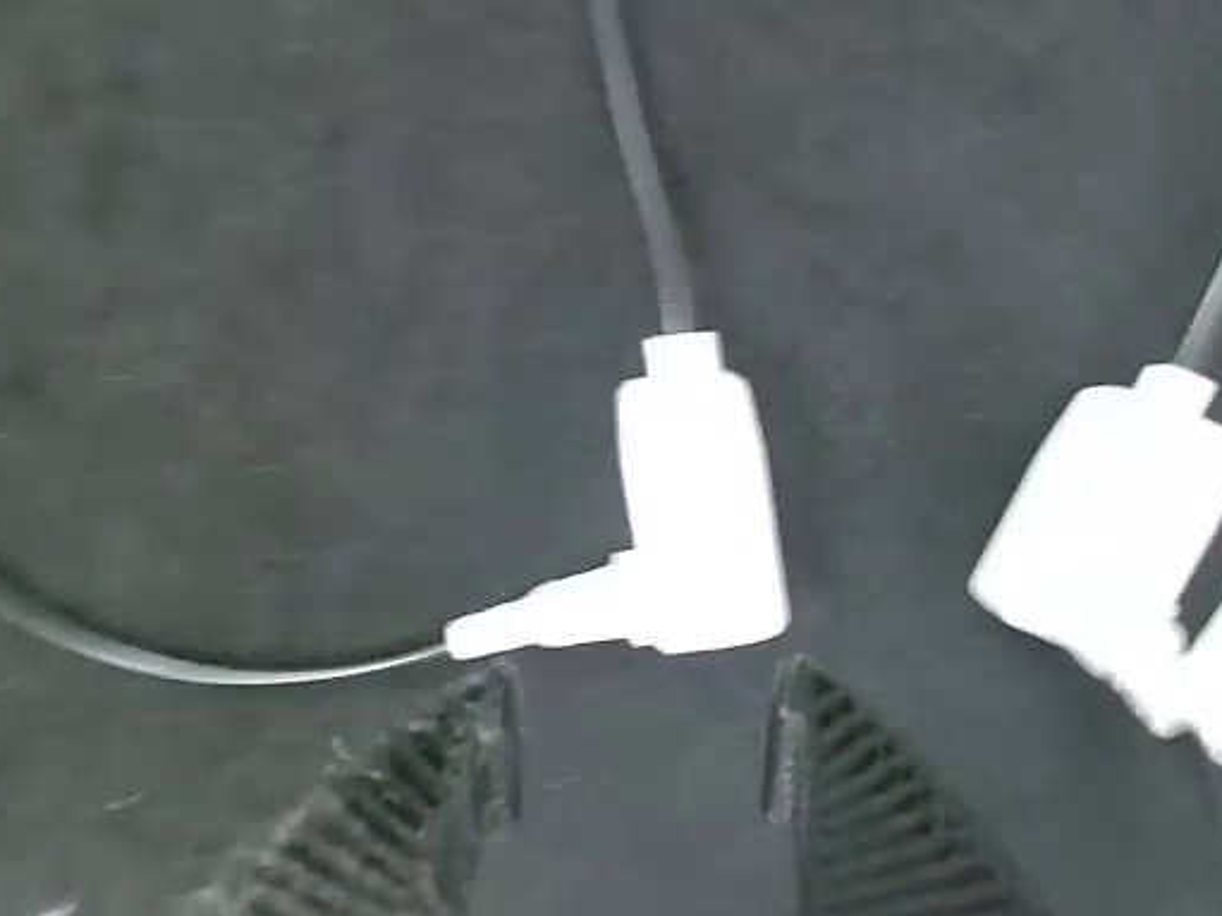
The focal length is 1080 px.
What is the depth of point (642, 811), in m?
0.234
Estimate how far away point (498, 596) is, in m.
0.219
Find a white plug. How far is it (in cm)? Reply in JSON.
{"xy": [1110, 520], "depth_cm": 21.7}
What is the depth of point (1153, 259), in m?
0.213
